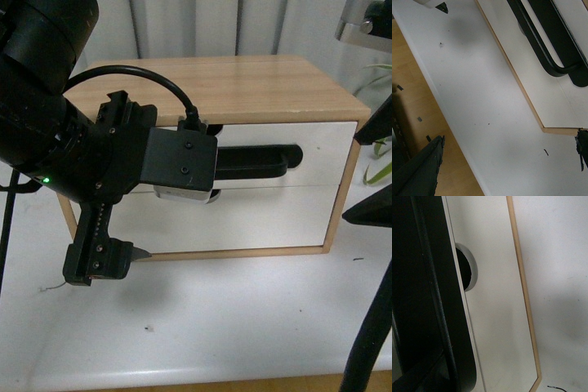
In the wrist camera image, what side-to-side and up-down translation aligns the tool tip with the handle near (420,298)?
Left by 51 millimeters, up by 29 millimeters.
From where this photo was taken, how far away is the handle near (420,298)?
80 millimeters.
